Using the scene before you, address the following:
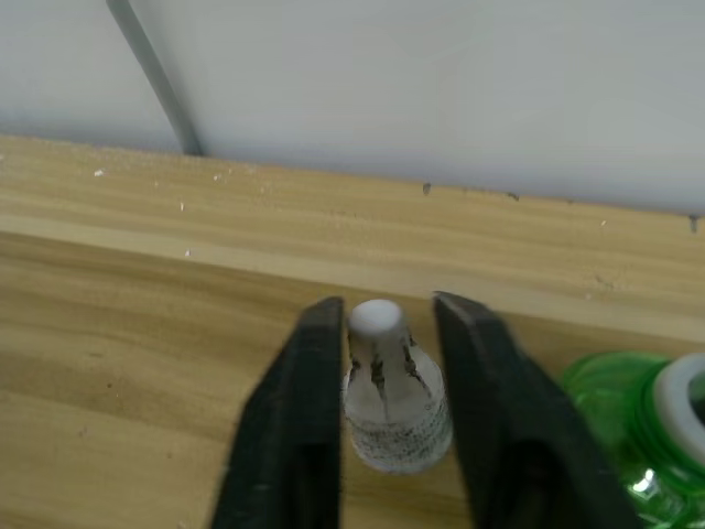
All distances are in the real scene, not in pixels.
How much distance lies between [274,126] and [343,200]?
0.058 metres

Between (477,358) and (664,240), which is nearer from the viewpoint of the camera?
(477,358)

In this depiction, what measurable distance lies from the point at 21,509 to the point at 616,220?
195mm

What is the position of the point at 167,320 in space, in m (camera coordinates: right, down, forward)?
(-0.058, 0.018, 0.135)

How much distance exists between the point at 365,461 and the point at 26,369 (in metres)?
0.106

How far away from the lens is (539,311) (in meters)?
0.130

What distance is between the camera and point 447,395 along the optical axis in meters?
0.095

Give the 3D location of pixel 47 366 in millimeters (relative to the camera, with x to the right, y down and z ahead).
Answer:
(-92, 31, 128)

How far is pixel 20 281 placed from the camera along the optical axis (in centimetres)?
14.6

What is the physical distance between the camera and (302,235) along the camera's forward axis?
0.151 metres

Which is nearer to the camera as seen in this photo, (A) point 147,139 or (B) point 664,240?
(B) point 664,240

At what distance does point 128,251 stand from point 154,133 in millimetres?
86

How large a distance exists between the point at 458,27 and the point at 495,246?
0.072 metres

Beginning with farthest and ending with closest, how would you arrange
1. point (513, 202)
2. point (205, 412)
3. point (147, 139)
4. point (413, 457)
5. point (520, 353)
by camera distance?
point (147, 139) → point (513, 202) → point (205, 412) → point (413, 457) → point (520, 353)

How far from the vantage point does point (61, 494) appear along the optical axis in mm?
109

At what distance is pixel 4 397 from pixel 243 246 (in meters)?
0.082

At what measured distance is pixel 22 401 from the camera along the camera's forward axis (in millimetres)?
122

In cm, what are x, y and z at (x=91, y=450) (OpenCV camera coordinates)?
(-7.0, 5.0, 11.4)

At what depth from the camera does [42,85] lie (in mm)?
208

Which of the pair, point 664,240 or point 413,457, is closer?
point 413,457

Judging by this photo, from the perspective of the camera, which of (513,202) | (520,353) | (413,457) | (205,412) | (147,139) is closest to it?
(520,353)

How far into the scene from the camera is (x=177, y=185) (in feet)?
0.553

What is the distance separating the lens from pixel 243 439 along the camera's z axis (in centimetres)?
6.6
